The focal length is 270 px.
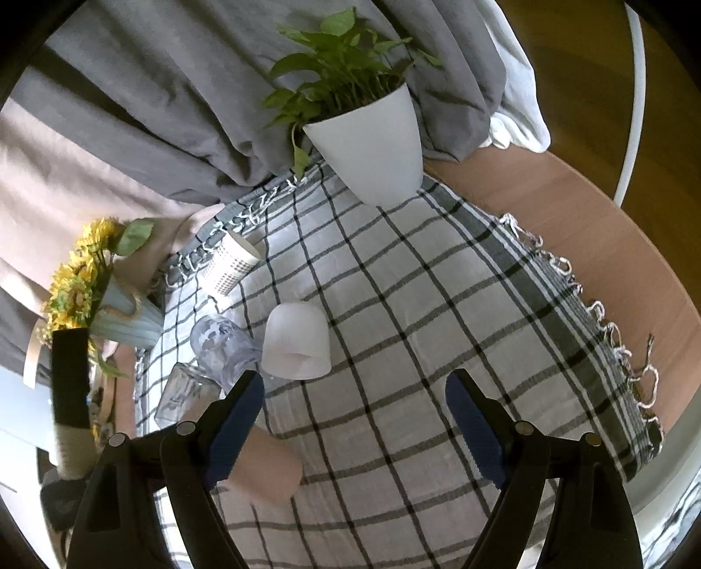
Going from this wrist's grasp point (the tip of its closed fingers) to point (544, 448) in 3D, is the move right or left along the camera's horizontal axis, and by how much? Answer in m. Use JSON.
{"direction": "right", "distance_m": 0.057}

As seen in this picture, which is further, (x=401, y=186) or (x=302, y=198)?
(x=302, y=198)

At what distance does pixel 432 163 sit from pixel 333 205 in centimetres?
17.3

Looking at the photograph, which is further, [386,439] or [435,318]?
[435,318]

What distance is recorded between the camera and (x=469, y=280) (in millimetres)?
258

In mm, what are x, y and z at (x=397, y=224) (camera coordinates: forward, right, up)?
(334, 57, 97)

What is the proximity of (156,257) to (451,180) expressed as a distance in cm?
60.5

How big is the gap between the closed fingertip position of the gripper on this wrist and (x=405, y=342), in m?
0.137

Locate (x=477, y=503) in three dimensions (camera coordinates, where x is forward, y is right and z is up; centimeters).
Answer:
(15.7, 10.3, -16.8)

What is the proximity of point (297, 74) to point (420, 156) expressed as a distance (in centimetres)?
26.2

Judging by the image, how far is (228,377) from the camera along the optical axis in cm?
25.1

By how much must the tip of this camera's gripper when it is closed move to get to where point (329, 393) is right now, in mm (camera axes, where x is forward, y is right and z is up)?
(133, -26, -59)

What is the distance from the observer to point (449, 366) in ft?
0.746

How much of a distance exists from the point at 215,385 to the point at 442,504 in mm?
295

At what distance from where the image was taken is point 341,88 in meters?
0.247

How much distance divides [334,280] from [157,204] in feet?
1.472

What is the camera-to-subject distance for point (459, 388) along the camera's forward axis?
0.322 feet

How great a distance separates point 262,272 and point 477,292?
30.6 centimetres

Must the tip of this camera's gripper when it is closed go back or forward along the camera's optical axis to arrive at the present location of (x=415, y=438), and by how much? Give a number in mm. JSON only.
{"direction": "forward", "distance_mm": 79}

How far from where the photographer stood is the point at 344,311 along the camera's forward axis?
30.3cm

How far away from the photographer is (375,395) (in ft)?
0.799

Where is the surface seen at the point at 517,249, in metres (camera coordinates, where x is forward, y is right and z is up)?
(0.245, 0.174, 0.053)

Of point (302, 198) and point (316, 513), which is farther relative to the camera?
point (302, 198)

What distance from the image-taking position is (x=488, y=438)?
70mm

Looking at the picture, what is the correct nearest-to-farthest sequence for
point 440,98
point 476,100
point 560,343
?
1. point 560,343
2. point 476,100
3. point 440,98

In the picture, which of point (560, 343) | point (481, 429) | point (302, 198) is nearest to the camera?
point (481, 429)

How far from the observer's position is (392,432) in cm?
21.9
